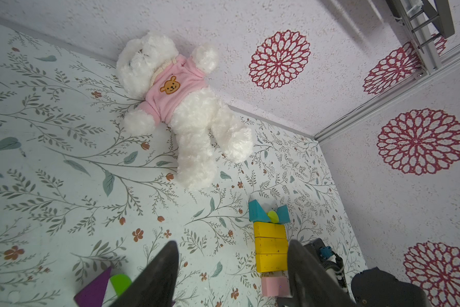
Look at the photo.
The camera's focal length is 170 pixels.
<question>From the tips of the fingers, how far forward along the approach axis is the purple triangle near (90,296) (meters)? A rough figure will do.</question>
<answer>0.05 meters.</answer>
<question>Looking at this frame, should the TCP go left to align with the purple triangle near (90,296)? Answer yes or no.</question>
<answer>yes</answer>
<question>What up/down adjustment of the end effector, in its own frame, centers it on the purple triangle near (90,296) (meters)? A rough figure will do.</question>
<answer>Down by 0.15 meters.</answer>
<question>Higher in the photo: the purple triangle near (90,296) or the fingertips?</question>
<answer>The fingertips.</answer>
